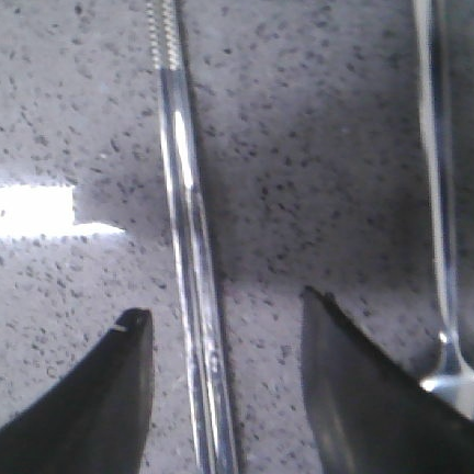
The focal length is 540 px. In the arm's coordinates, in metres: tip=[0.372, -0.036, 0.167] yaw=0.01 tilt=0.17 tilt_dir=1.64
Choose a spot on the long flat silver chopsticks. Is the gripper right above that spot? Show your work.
Long flat silver chopsticks: at (184, 222)
Going straight down, the gripper lands at: (233, 271)
Error right in the image ≈ -0.014 m
Error up in the image ≈ 0.016 m
Image right, in the arm's axes = (cos(yaw), sin(yaw)) = (cos(0.01), sin(0.01)) = (1.000, 0.010)
Image up, in the arm's axes = (-sin(yaw), cos(yaw)) = (-0.010, 1.000)
Move = error right × image right + error up × image up = -0.014 × (1.000, 0.010) + 0.016 × (-0.010, 1.000) = (-0.014, 0.016) m
Target = tip + move = (0.372, -0.036) + (-0.014, 0.016) = (0.358, -0.020) m
Distance to move = √((-0.014)² + 0.016²) = 0.021 m
Lined up (within 0.02 m)? 0.021 ≥ 0.02, so no
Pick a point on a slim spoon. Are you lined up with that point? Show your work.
Slim spoon: at (442, 199)
Going straight down, the gripper lands at: (233, 271)
Error right in the image ≈ 0.062 m
Error up in the image ≈ 0.021 m
Image right, in the arm's axes = (cos(yaw), sin(yaw)) = (cos(0.01), sin(0.01)) = (1.000, 0.010)
Image up, in the arm's axes = (-sin(yaw), cos(yaw)) = (-0.010, 1.000)
Move = error right × image right + error up × image up = 0.062 × (1.000, 0.010) + 0.021 × (-0.010, 1.000) = (0.062, 0.022) m
Target = tip + move = (0.372, -0.036) + (0.062, 0.022) = (0.434, -0.014) m
Distance to move = √(0.062² + 0.022²) = 0.066 m
Lined up (within 0.02 m)? 0.066 ≥ 0.02, so no
